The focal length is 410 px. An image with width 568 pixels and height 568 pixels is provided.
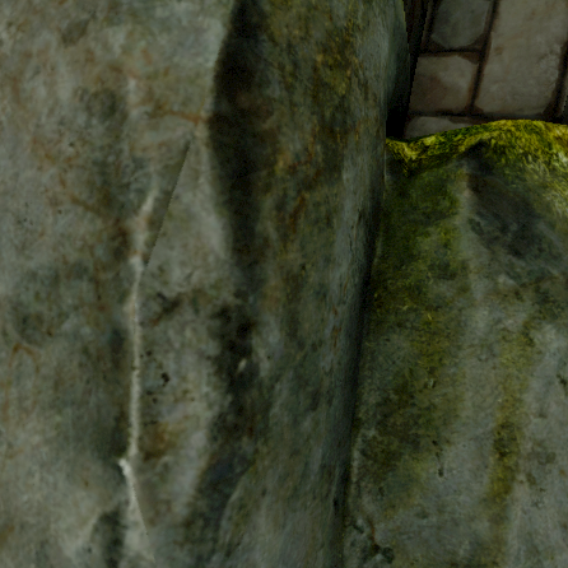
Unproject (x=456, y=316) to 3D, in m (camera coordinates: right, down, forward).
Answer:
(0.40, 0.07, 1.02)

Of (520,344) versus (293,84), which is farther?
(520,344)

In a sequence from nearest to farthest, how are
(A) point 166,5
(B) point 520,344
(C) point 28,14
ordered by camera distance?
(A) point 166,5 < (C) point 28,14 < (B) point 520,344

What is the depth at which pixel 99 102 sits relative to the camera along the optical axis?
0.55 m

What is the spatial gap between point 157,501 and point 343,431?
1.68 feet

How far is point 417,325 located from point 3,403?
0.87 m

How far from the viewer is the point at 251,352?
0.61 meters

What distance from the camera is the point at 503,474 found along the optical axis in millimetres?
975

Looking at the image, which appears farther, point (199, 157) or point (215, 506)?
point (215, 506)

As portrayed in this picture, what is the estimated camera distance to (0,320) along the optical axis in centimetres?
60

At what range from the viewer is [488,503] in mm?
974

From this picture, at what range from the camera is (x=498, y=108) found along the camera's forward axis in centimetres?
186

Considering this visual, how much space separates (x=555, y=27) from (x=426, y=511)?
196cm

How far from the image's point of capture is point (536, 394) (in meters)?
0.98

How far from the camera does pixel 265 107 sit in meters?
0.59

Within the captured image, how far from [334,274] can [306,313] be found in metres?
0.12

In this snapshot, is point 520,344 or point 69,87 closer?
point 69,87

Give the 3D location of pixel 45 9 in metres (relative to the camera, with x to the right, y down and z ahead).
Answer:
(-0.38, -0.44, 0.58)

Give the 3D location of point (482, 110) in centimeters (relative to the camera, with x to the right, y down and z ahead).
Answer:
(90, -81, 190)

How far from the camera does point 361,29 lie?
2.89 feet

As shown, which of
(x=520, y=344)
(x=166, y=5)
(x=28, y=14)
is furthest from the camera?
(x=520, y=344)

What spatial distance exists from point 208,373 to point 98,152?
354mm

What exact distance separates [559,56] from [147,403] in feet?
7.03
